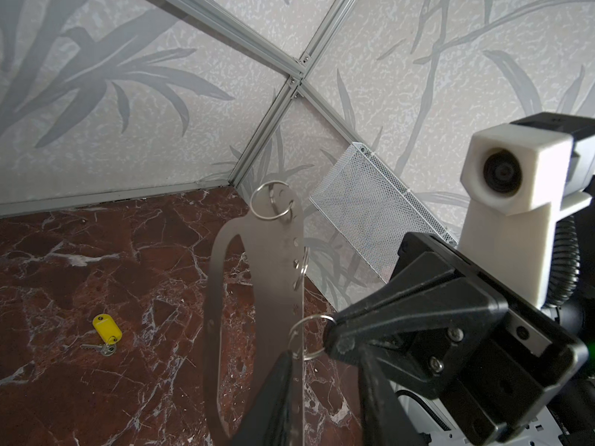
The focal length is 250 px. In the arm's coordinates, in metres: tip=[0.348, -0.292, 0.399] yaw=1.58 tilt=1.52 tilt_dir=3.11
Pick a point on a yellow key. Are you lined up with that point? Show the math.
Yellow key: pixel (103, 322)
Going straight down, the gripper lands: below the image
Error right in the image ≈ -0.125 m
Error up in the image ≈ 0.199 m
Image right, in the arm's axes = (cos(yaw), sin(yaw)) = (cos(1.58), sin(1.58)) = (-0.009, 1.000)
Image up, in the arm's axes = (-sin(yaw), cos(yaw)) = (-1.000, -0.009)
Move = error right * image right + error up * image up = -0.125 * (-0.009, 1.000) + 0.199 * (-1.000, -0.009) = (-0.198, -0.127) m
Target = tip + move = (0.348, -0.292) + (-0.198, -0.127) = (0.150, -0.419) m
Length of the move = sqrt((-0.198)^2 + (-0.127)^2) = 0.235 m
Lined up (within 0.02 m)? 0.235 >= 0.02, so no
